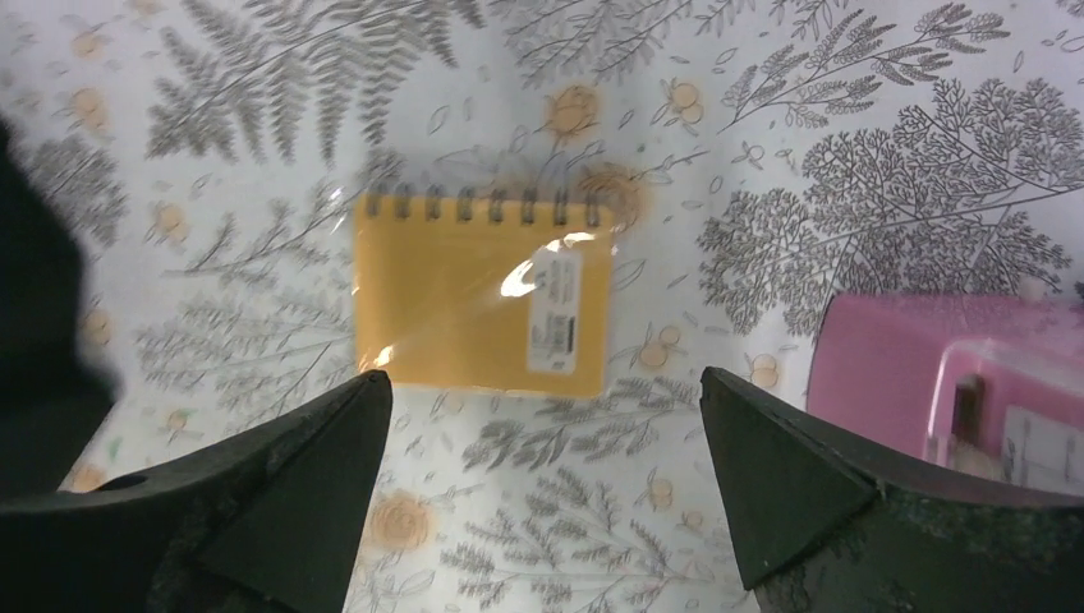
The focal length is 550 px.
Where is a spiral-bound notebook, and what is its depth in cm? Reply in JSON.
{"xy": [483, 268], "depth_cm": 22.6}
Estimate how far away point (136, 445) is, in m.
0.259
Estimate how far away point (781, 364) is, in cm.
23.3
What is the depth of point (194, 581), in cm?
6.7
